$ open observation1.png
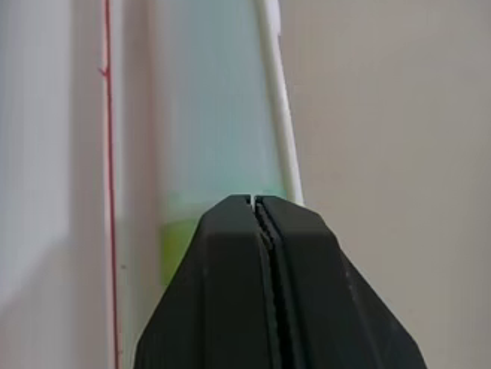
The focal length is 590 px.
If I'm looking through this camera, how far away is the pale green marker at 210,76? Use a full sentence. The camera is separated from the pale green marker at 210,76 by 12.3 cm.
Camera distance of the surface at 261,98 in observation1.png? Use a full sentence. From the lens, the surface at 261,98 in observation1.png is about 12.4 cm away.
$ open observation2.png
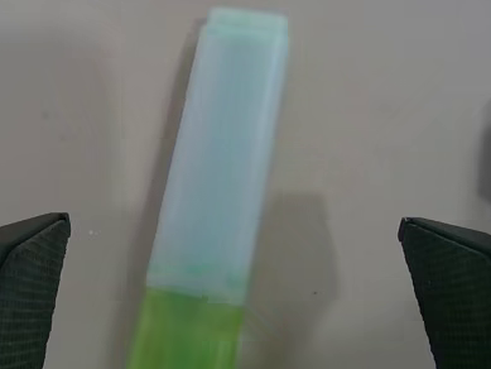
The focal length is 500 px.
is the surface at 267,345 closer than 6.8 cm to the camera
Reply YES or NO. NO
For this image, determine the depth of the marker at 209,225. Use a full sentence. The camera sees the marker at 209,225 at a depth of 12.2 cm.
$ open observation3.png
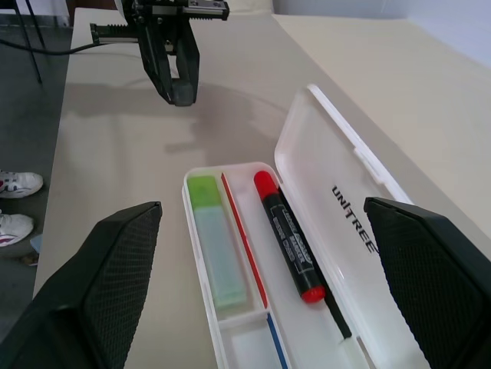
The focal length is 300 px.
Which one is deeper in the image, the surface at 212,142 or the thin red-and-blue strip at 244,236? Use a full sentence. For the thin red-and-blue strip at 244,236 versus the surface at 212,142, the deeper object is the surface at 212,142.
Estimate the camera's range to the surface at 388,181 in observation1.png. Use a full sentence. The camera sees the surface at 388,181 in observation1.png at a depth of 13.4 cm.
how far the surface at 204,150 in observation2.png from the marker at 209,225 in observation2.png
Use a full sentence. The direct distance between the surface at 204,150 in observation2.png and the marker at 209,225 in observation2.png works out to 1.9 cm.
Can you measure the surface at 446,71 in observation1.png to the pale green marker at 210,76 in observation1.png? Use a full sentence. The actual distance between the surface at 446,71 in observation1.png and the pale green marker at 210,76 in observation1.png is close to 6.4 cm.
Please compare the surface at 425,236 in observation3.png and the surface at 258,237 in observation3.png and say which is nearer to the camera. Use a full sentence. Measured from the camera, the closer of the surface at 425,236 in observation3.png and the surface at 258,237 in observation3.png is the surface at 425,236 in observation3.png.
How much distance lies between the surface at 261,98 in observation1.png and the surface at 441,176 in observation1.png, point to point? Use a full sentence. distance from the surface at 261,98 in observation1.png to the surface at 441,176 in observation1.png is roughly 4.6 cm
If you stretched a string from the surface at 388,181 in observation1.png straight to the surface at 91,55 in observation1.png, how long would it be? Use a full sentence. Measured point to point, the surface at 388,181 in observation1.png and the surface at 91,55 in observation1.png are 7.3 cm apart.
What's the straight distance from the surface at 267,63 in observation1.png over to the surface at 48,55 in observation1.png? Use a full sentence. The straight-line distance between the surface at 267,63 in observation1.png and the surface at 48,55 in observation1.png is 5.1 cm.
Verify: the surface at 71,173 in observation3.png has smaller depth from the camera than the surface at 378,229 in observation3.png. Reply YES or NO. NO
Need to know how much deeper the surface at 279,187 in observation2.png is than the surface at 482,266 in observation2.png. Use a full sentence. Taking the surface at 482,266 in observation2.png as the reference, the surface at 279,187 in observation2.png is farther away by 4.7 cm.
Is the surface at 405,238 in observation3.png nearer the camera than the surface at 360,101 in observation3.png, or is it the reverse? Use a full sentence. In the comparison between the surface at 405,238 in observation3.png and the surface at 360,101 in observation3.png, the closer to the camera is the surface at 405,238 in observation3.png.
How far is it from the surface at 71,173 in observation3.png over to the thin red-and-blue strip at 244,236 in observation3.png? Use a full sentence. The actual distance between the surface at 71,173 in observation3.png and the thin red-and-blue strip at 244,236 in observation3.png is close to 17.3 cm.
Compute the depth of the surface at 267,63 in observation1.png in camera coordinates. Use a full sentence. The surface at 267,63 in observation1.png lies at roughly 12.7 cm from the camera.
